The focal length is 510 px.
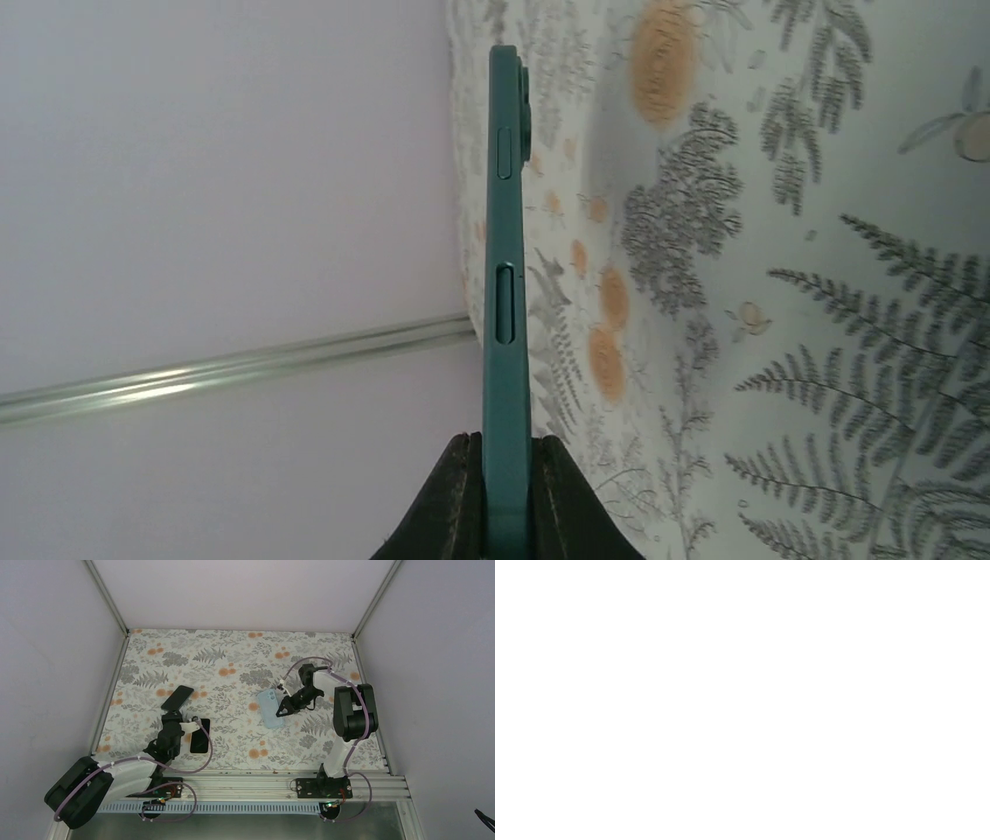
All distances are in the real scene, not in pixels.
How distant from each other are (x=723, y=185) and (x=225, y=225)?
21.08 inches

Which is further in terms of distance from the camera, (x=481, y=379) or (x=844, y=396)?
(x=481, y=379)

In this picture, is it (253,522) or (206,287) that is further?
(206,287)

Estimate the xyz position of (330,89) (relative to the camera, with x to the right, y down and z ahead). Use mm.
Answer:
(-167, -191, 506)

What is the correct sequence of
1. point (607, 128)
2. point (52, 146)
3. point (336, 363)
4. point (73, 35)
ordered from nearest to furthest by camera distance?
point (607, 128)
point (73, 35)
point (52, 146)
point (336, 363)

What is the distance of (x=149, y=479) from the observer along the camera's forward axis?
0.503m

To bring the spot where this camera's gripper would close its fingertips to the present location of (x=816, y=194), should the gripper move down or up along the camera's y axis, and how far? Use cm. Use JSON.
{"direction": "up", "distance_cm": 5.5}

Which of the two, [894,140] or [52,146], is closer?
[894,140]

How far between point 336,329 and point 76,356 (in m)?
0.286

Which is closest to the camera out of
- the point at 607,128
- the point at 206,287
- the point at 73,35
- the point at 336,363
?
the point at 607,128

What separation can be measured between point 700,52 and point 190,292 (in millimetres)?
592

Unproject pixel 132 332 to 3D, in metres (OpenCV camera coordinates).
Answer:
(-0.421, 0.061, 0.576)

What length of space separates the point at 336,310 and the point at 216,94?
27.7 cm

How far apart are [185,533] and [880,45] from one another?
57.7cm

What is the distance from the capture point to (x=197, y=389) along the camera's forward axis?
23.93 inches

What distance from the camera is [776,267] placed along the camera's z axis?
13.8cm

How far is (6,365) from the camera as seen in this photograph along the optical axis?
55.7cm

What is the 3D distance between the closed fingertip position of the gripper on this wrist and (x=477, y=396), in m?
0.514

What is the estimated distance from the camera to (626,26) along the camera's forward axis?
19.1 cm

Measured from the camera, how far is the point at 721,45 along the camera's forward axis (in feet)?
0.475

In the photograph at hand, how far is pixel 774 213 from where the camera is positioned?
13.6 cm

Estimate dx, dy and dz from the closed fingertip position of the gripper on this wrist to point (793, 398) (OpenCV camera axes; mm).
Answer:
(81, -1, 44)

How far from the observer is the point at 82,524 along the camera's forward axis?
0.463 metres

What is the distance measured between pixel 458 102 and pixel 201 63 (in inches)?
9.47

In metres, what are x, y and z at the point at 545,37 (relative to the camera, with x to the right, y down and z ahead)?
(0.026, -0.128, 0.267)

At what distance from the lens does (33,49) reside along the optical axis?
425 mm

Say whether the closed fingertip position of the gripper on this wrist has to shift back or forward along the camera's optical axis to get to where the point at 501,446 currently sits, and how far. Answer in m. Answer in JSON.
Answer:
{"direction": "back", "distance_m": 0.017}
